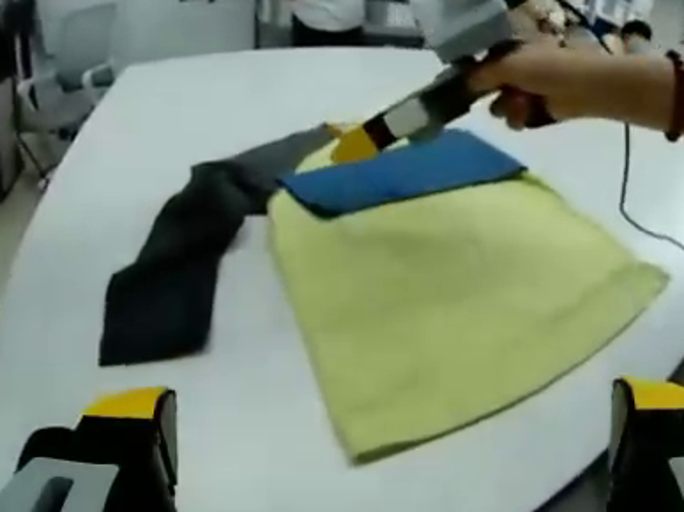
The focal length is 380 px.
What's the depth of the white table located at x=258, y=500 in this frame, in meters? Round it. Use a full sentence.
The white table located at x=258, y=500 lies at roughly 0.17 m from the camera.

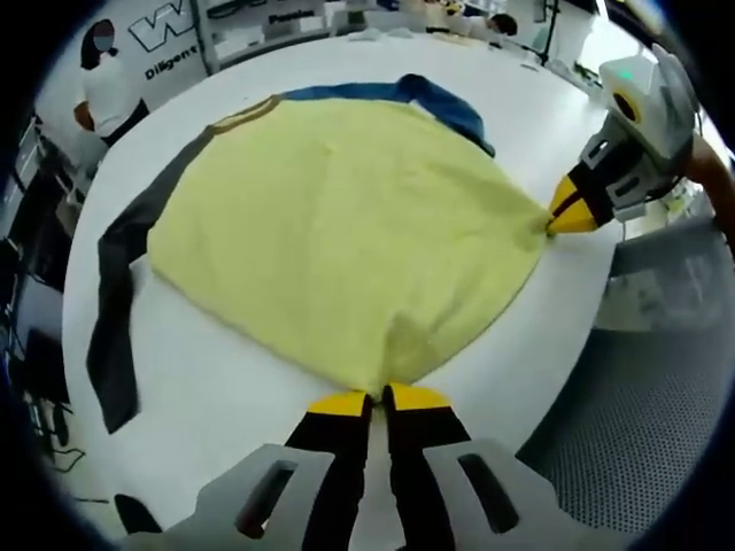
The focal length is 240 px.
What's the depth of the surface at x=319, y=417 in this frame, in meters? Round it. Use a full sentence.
The surface at x=319, y=417 lies at roughly 0.08 m from the camera.

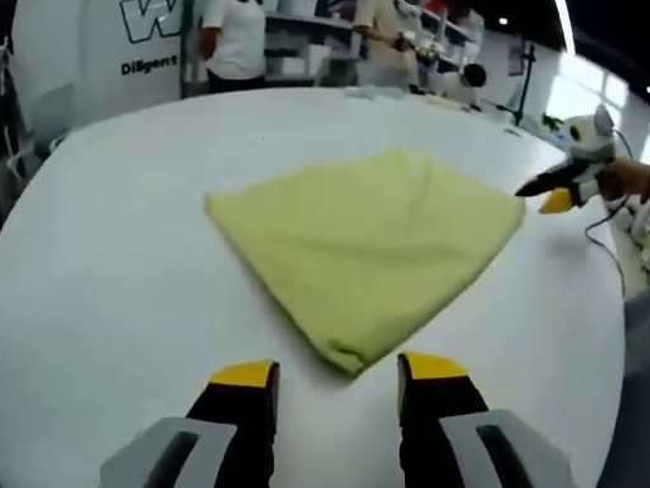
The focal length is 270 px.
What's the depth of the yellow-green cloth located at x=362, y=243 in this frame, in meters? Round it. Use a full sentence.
The yellow-green cloth located at x=362, y=243 lies at roughly 0.22 m from the camera.

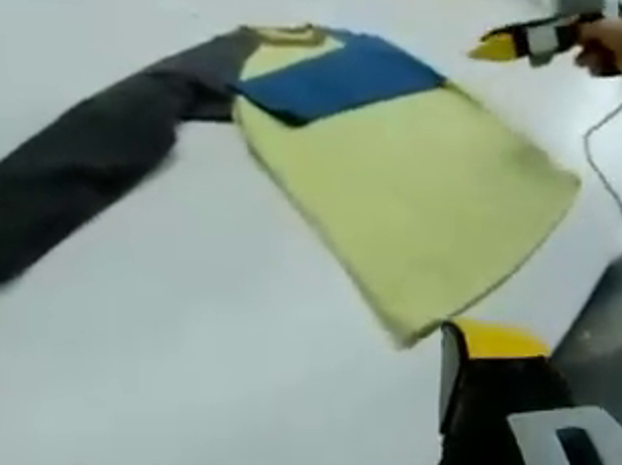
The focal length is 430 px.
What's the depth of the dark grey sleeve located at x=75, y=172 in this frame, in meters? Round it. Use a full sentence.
The dark grey sleeve located at x=75, y=172 lies at roughly 0.27 m from the camera.

